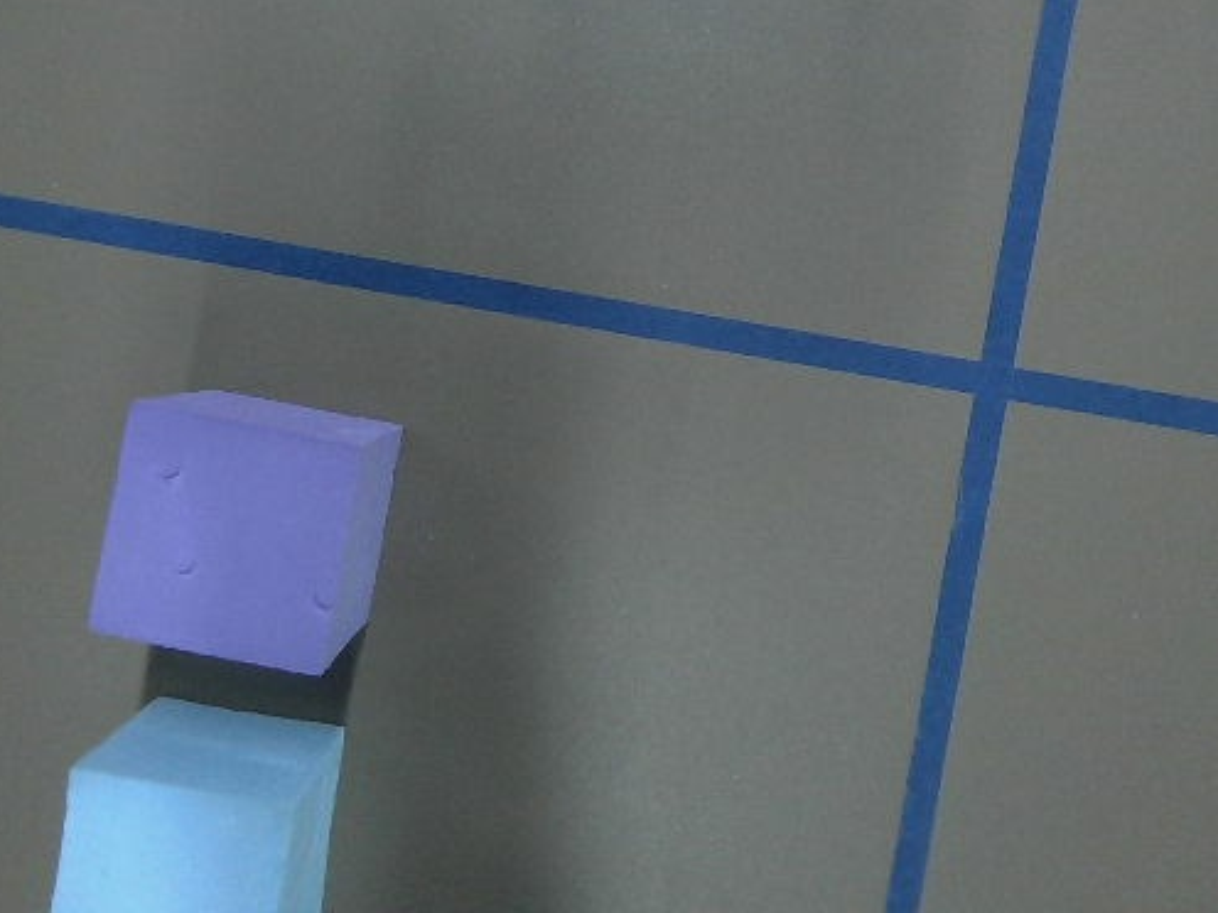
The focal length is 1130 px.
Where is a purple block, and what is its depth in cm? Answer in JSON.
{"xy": [246, 519], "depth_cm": 29.1}
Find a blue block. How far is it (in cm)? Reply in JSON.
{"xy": [197, 813], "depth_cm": 29.2}
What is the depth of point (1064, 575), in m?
0.346
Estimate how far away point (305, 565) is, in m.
0.290
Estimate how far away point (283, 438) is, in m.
0.291
